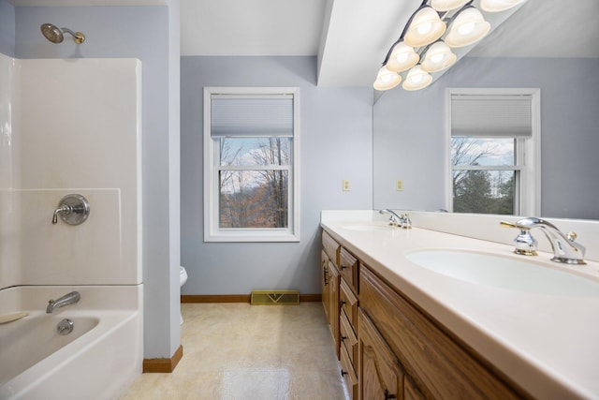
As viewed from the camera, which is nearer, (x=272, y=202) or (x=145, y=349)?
(x=145, y=349)

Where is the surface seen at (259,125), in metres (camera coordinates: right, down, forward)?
(-0.39, -0.73, 2.30)

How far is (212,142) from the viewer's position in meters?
2.34

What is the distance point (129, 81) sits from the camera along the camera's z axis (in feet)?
4.18

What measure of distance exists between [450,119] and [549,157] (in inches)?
20.1

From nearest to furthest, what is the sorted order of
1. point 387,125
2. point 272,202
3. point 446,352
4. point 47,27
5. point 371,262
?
point 446,352 < point 371,262 < point 47,27 < point 387,125 < point 272,202

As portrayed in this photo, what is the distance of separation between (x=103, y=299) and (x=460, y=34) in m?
2.20

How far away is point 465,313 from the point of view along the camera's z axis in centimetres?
34

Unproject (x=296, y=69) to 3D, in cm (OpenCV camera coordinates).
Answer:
(-3, -128, 227)

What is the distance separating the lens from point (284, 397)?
3.76 ft

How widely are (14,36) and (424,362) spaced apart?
2.48 meters

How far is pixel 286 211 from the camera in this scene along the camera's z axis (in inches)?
95.0

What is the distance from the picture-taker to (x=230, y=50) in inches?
86.7

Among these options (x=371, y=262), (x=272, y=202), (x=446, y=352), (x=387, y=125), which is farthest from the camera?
(x=272, y=202)

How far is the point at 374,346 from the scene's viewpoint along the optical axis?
701mm

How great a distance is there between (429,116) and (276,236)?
1589 mm

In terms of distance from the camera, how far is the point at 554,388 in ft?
0.68

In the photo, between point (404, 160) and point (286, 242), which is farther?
point (286, 242)

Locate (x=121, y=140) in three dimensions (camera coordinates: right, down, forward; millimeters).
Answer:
(-984, -331, 1280)

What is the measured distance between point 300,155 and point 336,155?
1.15ft

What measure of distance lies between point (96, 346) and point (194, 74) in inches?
89.2

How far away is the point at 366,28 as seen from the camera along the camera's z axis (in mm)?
1483

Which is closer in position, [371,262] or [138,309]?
[371,262]
